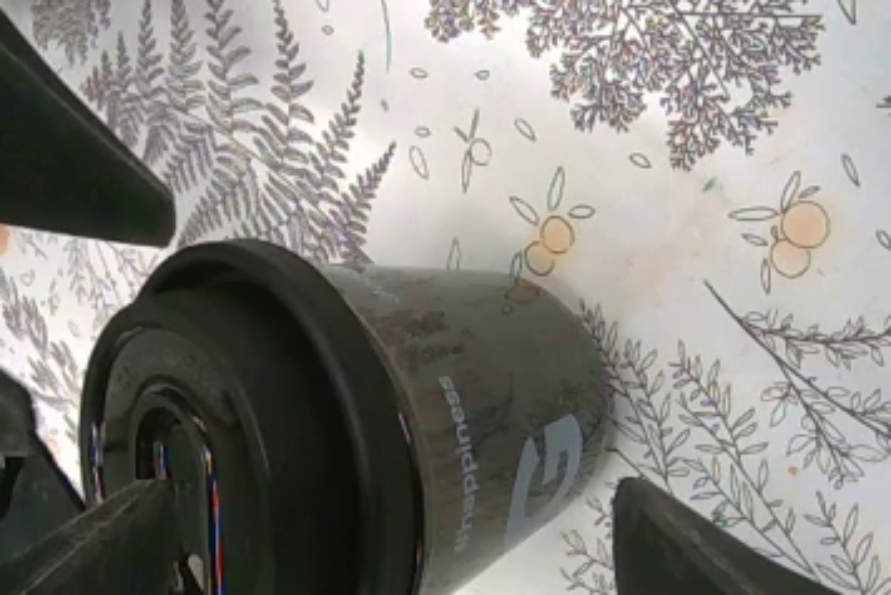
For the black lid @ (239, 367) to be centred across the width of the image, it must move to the right.
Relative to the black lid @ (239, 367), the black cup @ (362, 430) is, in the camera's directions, 0.8 inches right, 0.4 inches down and 0.0 inches forward.
